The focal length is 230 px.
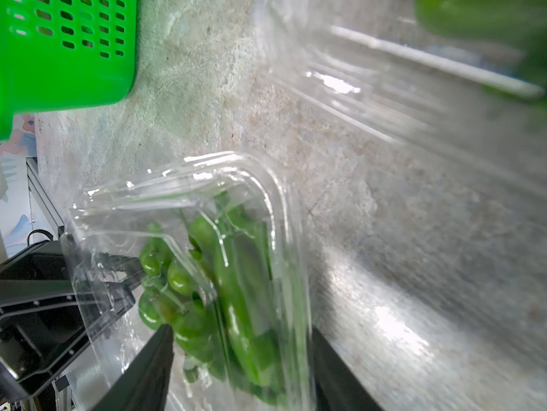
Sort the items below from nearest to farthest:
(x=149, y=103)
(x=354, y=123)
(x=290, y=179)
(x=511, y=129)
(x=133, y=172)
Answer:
1. (x=511, y=129)
2. (x=354, y=123)
3. (x=290, y=179)
4. (x=149, y=103)
5. (x=133, y=172)

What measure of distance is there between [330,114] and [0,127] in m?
0.186

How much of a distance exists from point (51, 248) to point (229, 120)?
155 millimetres

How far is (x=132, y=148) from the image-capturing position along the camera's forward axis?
0.686ft

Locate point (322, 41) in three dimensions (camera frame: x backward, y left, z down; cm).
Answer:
(-11.3, -2.2, -7.3)

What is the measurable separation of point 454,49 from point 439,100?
1.6 cm

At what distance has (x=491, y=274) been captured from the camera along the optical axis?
101 millimetres

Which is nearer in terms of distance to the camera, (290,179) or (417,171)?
(417,171)

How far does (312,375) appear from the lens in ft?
0.272

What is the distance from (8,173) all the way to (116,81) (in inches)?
19.70

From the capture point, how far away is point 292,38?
0.392ft

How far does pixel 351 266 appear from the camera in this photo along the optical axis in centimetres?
12.6

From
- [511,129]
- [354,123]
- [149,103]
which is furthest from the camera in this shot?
[149,103]

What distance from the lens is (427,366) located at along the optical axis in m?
0.117

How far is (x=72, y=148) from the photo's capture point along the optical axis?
0.284 metres

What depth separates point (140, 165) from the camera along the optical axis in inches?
8.14

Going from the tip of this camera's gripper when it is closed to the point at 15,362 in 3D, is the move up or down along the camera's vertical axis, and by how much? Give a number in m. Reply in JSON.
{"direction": "down", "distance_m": 0.031}

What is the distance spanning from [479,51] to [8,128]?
0.753 feet

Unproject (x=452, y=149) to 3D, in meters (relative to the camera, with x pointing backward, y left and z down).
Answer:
(-0.099, -0.068, -0.020)

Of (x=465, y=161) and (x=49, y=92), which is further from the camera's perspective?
(x=49, y=92)

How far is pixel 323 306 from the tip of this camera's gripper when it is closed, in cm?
5.9

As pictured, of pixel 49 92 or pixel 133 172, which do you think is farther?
pixel 133 172

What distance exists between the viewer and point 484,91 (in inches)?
3.63

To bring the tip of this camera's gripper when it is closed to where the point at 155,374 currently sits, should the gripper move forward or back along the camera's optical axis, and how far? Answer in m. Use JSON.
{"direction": "back", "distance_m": 0.025}

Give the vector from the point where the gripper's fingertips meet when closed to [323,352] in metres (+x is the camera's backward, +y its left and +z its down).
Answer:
(0.016, -0.028, -0.006)

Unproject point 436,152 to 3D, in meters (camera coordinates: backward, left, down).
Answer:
(-0.101, -0.064, -0.019)

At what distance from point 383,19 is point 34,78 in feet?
0.617
